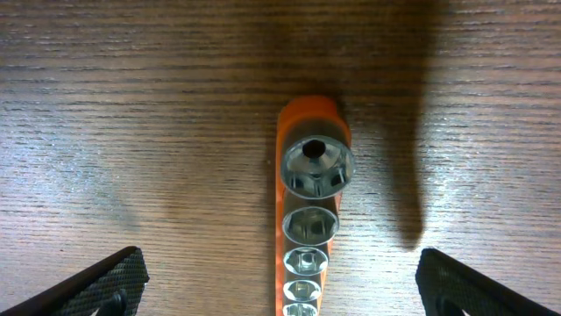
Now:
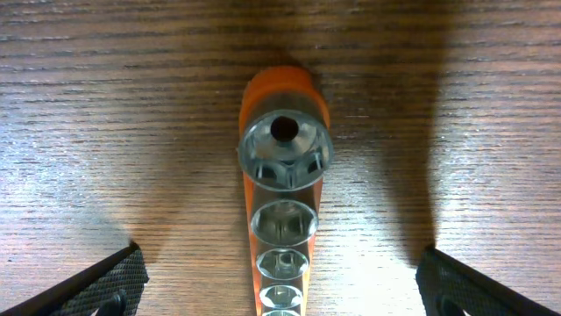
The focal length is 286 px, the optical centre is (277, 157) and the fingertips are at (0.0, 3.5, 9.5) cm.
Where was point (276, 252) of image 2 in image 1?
[298, 252]
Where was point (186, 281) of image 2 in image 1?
[212, 276]
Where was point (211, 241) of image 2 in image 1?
[239, 241]
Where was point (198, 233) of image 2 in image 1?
[228, 234]
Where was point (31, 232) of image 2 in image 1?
[83, 226]
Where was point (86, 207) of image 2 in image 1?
[133, 206]
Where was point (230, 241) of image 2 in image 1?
[256, 242]
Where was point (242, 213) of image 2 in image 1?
[268, 217]
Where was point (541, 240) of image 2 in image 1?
[538, 253]
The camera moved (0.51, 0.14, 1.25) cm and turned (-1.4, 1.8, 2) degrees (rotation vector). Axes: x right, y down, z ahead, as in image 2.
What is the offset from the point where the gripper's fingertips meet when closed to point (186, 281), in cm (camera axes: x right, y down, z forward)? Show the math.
Same point in image 1: (212, 276)
Lens distortion: small
Corrected for the turn = (212, 276) rotated by (1.4, -1.8, -2) degrees = (207, 271)
Shift in x = 207 - 186 = 21 px
Pixels from centre = 207 - 277 = -70 px
Depth = (focal length × move right - pixels from centre × move ahead) / shift = (286 × 0.51 - (-70) × 1.25) / 21 = (145.86 - (-87.5)) / 21 = 233.36 / 21 = 11.1 cm
Right of the camera = (x - centre x) × depth / focal length = (186 - 277) × 11.1 / 286 = -3.5 cm
Down from the camera = (y - centre y) × depth / focal length = (281 - 157) × 11.1 / 286 = 4.8 cm
From the fingertips = (right, down, depth) - fingertips = (-3.5, 4.8, 11.1) - (0.0, 3.5, 9.5) = (-3.5, 1.3, 1.6) cm
Would the fingertips close on that exact spot? no
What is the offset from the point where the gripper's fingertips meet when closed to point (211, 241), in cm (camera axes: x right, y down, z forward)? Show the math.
Same point in image 1: (239, 241)
Lens distortion: small
Corrected for the turn = (239, 241) rotated by (1.4, -1.8, -2) degrees = (233, 235)
Shift in x = 233 - 211 = 22 px
Pixels from centre = 233 - 277 = -44 px
Depth = (focal length × move right - pixels from centre × move ahead) / shift = (286 × 0.51 - (-44) × 1.25) / 22 = (145.86 - (-55)) / 22 = 200.86 / 22 = 9.1 cm
Right of the camera = (x - centre x) × depth / focal length = (211 - 277) × 9.1 / 286 = -2.1 cm
Down from the camera = (y - centre y) × depth / focal length = (241 - 157) × 9.1 / 286 = 2.7 cm
From the fingertips = (right, down, depth) - fingertips = (-2.1, 2.7, 9.1) - (0.0, 3.5, 9.5) = (-2.1, -0.8, -0.4) cm
Would the fingertips close on that exact spot? maybe
